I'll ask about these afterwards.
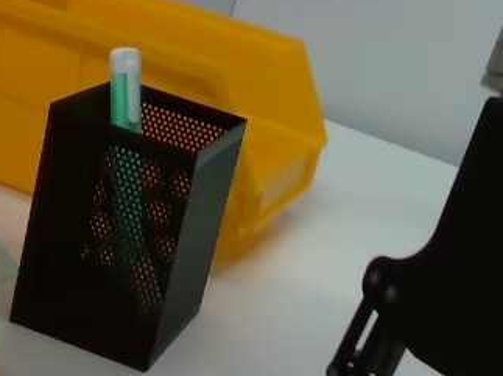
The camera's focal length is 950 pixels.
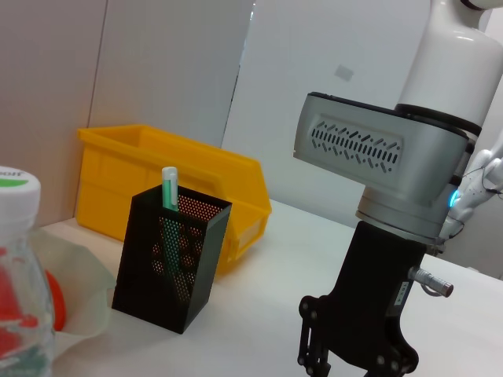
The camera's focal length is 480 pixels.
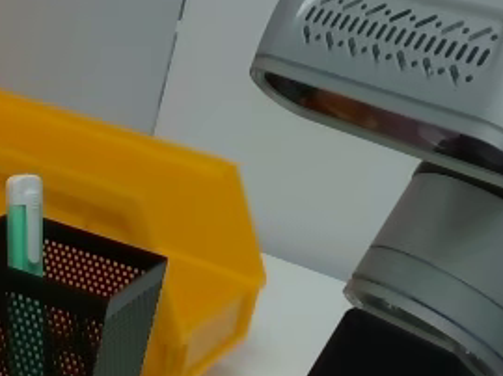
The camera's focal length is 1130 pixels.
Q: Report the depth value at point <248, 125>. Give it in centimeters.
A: About 96.9 cm
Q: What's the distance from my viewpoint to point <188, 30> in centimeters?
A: About 97.0 cm
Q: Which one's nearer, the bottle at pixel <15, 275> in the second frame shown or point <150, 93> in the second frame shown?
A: The bottle at pixel <15, 275> in the second frame shown
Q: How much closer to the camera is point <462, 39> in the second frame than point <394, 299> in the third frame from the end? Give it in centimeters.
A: 4.3 cm
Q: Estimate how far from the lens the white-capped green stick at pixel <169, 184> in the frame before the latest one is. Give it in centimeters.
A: About 45.6 cm
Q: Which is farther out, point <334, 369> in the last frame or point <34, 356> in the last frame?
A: Point <34, 356> in the last frame
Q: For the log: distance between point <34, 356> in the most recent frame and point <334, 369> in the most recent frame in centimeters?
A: About 12.9 cm
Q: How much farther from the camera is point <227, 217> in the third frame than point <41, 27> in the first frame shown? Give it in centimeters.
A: 10.0 cm
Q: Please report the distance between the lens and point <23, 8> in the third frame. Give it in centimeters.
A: About 74.0 cm
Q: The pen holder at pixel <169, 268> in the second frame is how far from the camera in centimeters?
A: About 41.8 cm
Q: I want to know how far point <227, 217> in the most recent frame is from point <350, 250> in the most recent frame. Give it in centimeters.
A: About 32.4 cm
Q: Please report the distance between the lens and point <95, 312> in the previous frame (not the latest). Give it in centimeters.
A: About 34.3 cm
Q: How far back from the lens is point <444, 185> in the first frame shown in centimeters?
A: About 82.6 cm
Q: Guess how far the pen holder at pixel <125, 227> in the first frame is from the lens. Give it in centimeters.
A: About 42.8 cm
